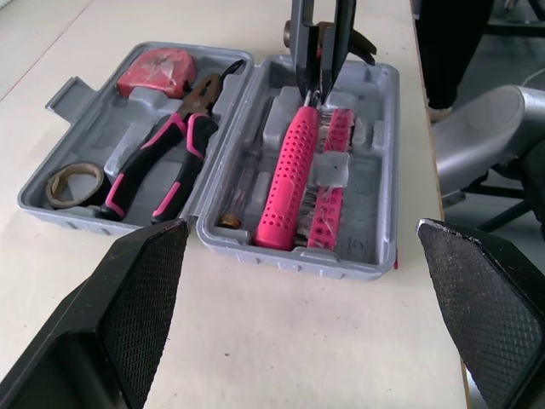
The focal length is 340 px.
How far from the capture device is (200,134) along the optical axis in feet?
0.830

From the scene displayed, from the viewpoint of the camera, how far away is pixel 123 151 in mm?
251

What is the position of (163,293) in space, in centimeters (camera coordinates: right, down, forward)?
(-2.6, 2.1, 8.0)

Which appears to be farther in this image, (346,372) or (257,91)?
(257,91)

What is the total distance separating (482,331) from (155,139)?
0.239 m

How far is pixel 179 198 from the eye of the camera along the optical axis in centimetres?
22.2

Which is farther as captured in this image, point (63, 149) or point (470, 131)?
point (470, 131)

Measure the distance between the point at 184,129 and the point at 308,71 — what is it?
0.347 feet

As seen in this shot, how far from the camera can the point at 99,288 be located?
62 millimetres

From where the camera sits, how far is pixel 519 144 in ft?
1.184

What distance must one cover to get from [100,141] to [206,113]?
0.293 feet

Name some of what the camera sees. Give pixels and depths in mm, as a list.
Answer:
- red tape measure (158, 72): 294 mm
- hammer (285, 183): 219 mm
- tape roll (76, 183): 245 mm
- pliers (155, 152): 254 mm
- case (341, 266): 191 mm

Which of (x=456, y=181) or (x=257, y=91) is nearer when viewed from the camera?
(x=257, y=91)

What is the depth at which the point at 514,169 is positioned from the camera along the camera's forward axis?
0.379 meters

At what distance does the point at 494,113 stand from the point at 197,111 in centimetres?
33.3

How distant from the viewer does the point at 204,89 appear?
0.286 metres

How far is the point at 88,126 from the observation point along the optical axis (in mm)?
271

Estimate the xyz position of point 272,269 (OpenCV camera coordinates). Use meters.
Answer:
(-0.001, 0.041, 0.214)
